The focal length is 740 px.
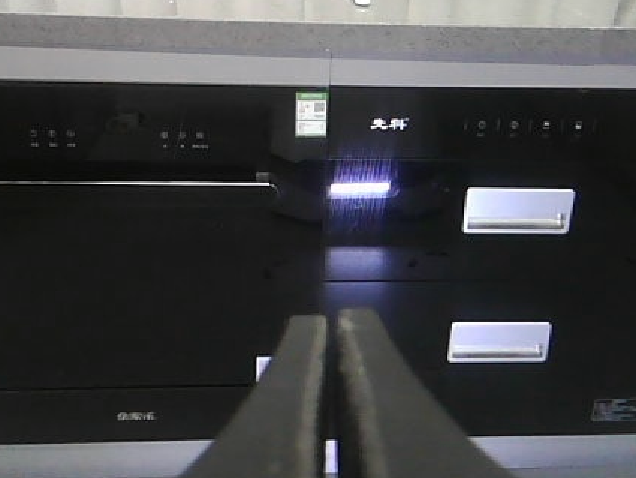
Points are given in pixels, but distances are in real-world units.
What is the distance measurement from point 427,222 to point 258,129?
0.279 meters

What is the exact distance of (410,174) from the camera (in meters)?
1.032

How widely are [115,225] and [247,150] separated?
21.5 cm

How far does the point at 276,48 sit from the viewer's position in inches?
36.87

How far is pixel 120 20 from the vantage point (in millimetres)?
902

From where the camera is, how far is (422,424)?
86mm

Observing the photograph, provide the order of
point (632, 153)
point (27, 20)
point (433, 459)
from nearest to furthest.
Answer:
point (433, 459), point (27, 20), point (632, 153)

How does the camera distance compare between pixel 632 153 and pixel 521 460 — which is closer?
pixel 632 153

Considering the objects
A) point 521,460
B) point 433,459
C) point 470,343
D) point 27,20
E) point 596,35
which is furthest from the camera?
point 521,460

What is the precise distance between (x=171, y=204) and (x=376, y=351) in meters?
0.968

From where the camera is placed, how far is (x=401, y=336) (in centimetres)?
116.5

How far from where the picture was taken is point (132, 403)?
1.205 m

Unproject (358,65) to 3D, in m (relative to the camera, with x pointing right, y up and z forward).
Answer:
(0.053, 0.226, 0.953)

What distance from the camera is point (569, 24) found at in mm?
992

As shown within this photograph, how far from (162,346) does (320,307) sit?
0.821ft

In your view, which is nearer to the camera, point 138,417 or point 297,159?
point 297,159

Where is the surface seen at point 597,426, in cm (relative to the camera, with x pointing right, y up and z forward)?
(48.5, -32.2, 132.3)

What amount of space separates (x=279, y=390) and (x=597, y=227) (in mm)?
1133

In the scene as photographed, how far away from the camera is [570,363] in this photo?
1.253 metres

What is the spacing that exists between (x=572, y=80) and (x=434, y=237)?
0.292 m

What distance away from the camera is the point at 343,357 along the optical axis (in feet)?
0.282

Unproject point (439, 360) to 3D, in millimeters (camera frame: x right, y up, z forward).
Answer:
(192, -191, 1196)

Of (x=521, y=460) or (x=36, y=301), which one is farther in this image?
(x=521, y=460)
